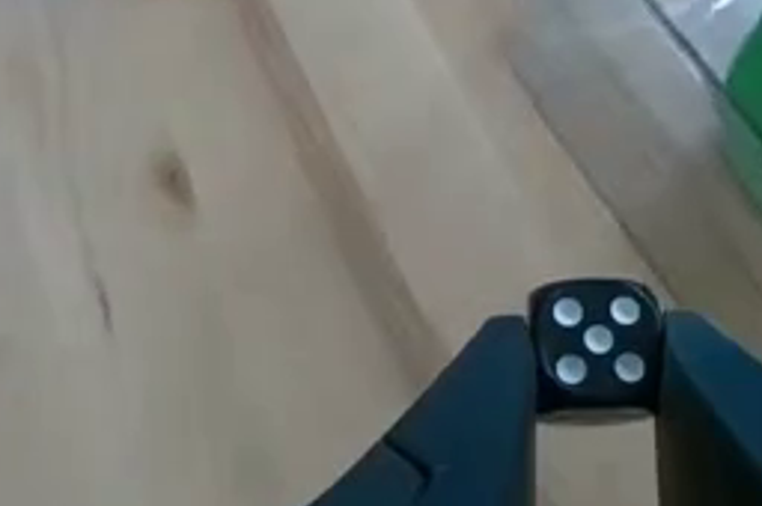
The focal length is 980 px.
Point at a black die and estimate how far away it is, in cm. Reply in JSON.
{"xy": [593, 314], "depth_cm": 10.4}
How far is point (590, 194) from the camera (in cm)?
29.9
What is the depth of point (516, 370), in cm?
9.1
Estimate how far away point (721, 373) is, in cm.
9.0
